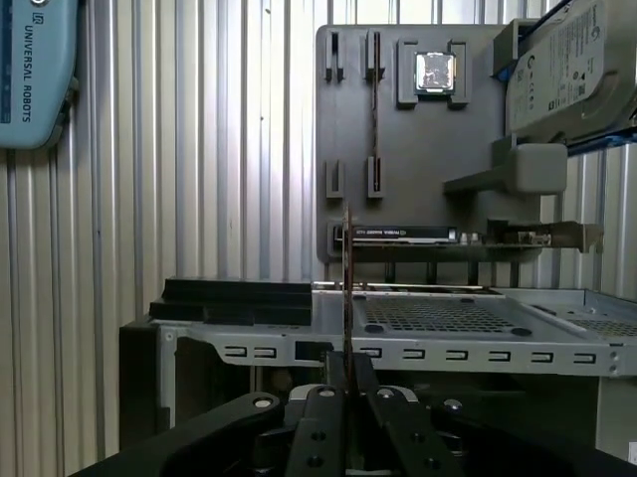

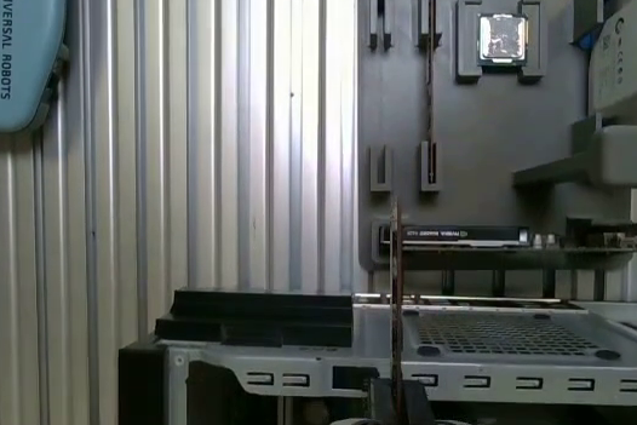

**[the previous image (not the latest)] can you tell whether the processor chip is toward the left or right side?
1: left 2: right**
2

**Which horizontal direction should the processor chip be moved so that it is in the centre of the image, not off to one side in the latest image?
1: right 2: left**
2

